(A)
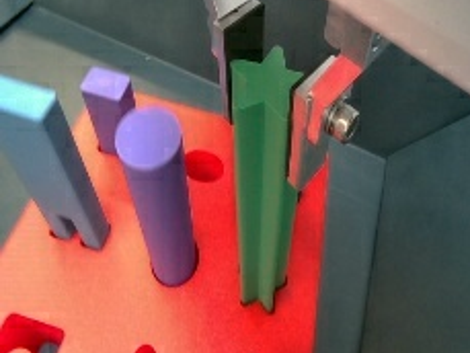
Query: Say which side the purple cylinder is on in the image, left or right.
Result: left
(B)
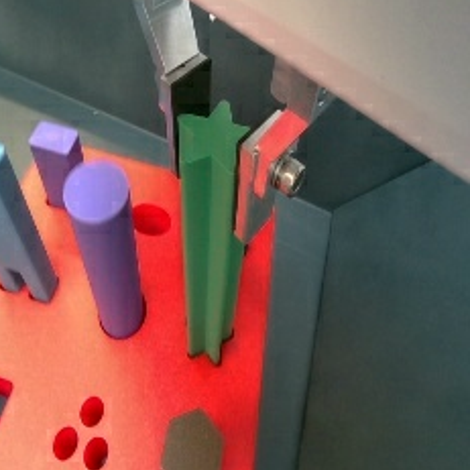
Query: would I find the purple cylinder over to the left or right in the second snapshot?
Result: left
